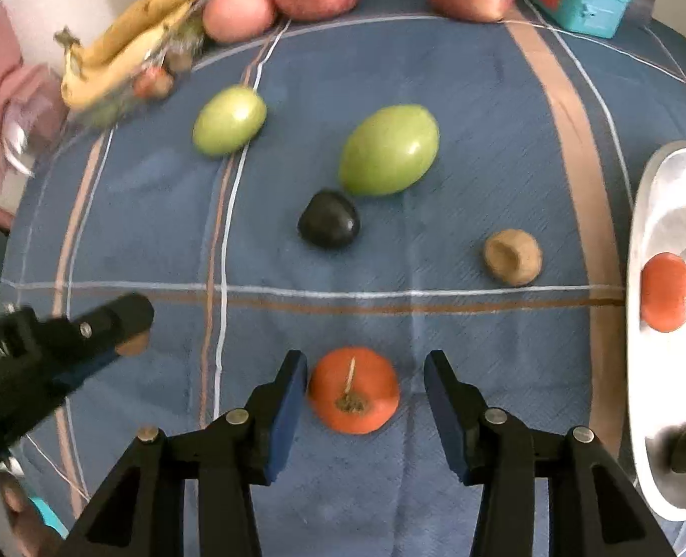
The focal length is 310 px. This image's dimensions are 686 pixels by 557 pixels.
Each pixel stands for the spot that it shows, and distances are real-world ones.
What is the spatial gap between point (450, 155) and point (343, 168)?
0.186 feet

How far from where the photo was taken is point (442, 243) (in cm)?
13.5

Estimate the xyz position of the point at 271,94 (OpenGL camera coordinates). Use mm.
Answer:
(-51, 126, -181)

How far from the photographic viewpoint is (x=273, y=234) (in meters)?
0.157

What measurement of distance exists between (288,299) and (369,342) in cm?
4.4

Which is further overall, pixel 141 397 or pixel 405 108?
pixel 141 397

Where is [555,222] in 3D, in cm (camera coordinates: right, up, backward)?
(10.3, 2.8, -12.3)

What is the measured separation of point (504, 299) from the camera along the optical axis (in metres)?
0.123

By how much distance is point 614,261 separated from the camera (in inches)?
4.36

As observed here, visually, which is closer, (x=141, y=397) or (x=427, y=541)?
(x=427, y=541)

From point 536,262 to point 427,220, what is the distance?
0.177ft

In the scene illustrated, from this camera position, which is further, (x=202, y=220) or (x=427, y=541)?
(x=202, y=220)

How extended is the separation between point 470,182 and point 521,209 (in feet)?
0.093

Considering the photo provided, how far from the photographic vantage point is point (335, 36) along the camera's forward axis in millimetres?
187

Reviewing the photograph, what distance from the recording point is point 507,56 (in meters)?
0.147

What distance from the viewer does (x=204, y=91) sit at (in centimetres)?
20.7

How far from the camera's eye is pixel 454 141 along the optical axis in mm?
143

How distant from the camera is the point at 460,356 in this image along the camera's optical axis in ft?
0.403

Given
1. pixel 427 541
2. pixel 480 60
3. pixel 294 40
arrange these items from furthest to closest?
pixel 294 40 > pixel 480 60 > pixel 427 541

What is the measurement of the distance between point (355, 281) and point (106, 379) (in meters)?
0.195

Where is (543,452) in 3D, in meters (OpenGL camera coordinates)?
(0.054, -0.047, -0.061)

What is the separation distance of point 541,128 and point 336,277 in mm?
141

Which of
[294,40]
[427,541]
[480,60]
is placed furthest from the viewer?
[294,40]
